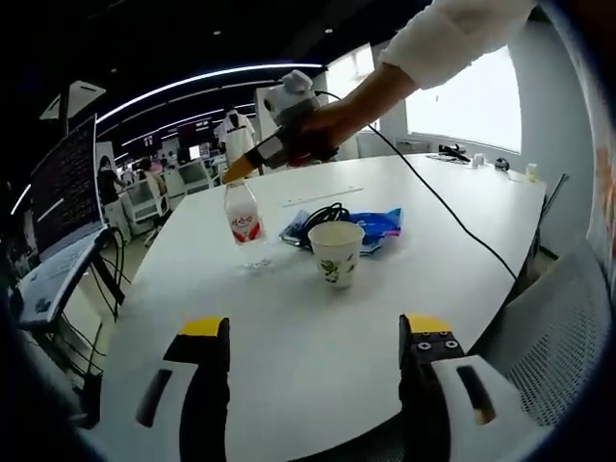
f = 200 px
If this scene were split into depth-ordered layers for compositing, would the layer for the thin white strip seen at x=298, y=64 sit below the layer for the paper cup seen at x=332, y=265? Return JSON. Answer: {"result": "yes"}
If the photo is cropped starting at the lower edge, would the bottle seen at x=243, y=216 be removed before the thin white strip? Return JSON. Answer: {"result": "yes"}
